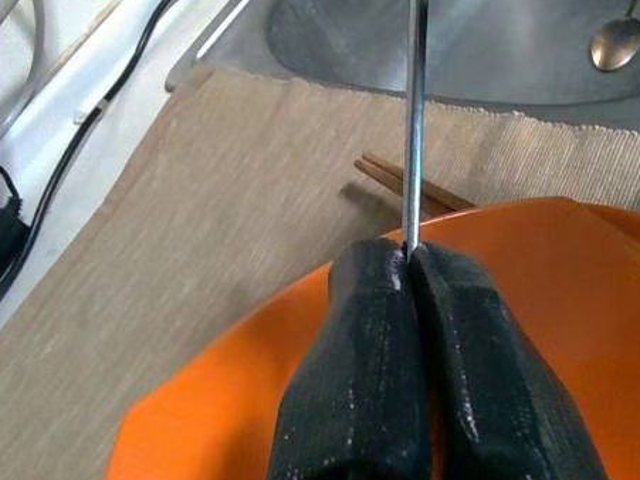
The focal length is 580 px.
Looking at this photo, what's the depth of the surface at (x=196, y=98), in cm? No need to be exact. Don't use digits.
Answer:
thirty-nine centimetres
Which is closer to the camera if you compare the metal utensil at (x=415, y=88) and the surface at (x=602, y=243)?
Answer:
the metal utensil at (x=415, y=88)
closer one? the surface at (x=410, y=290) / the surface at (x=236, y=317)
Answer:
the surface at (x=410, y=290)
Camera-to-surface at (x=615, y=20) range, in cm? No need to be exact. Don't use digits.
Answer:
fifty-three centimetres
Which is farther from the spot the photo was taken from, the surface at (x=122, y=327) or the surface at (x=410, y=395)?
Answer:
the surface at (x=122, y=327)
Judging from the image, how far is the surface at (x=602, y=243) from the metal utensil at (x=415, y=88), in cm? No need to be exact. Don't use digits.
Answer:
seven centimetres
